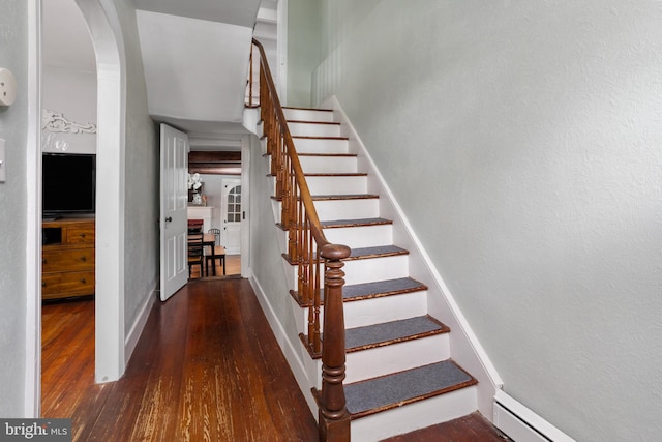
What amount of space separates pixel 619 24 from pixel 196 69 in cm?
313

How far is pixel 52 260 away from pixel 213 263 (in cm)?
282

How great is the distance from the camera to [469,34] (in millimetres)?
1824

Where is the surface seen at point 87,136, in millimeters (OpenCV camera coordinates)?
(-3040, -1059, 3906)

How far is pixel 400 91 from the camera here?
2.52 metres

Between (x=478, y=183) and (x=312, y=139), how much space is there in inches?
76.6

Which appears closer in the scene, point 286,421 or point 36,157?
point 36,157

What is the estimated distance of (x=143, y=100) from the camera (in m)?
2.98

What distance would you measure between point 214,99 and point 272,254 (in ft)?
6.07

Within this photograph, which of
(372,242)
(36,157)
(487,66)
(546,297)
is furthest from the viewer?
(372,242)

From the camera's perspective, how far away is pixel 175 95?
10.7 feet

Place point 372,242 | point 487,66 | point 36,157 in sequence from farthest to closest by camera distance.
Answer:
point 372,242 > point 487,66 > point 36,157

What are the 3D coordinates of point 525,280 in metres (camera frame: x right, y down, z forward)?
(0.95, 0.29, 1.52)

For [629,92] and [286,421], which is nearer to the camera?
[629,92]

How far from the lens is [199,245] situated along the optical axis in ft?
20.0

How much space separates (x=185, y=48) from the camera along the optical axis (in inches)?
111

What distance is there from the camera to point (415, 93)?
2336mm

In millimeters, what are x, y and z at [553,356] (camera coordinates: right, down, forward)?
(999, 607, 1402)

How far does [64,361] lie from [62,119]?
3.05m

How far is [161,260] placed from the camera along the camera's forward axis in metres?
3.63

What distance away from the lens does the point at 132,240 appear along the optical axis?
8.47 ft

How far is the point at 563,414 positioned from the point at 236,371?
1.90 meters

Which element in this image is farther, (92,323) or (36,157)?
(92,323)
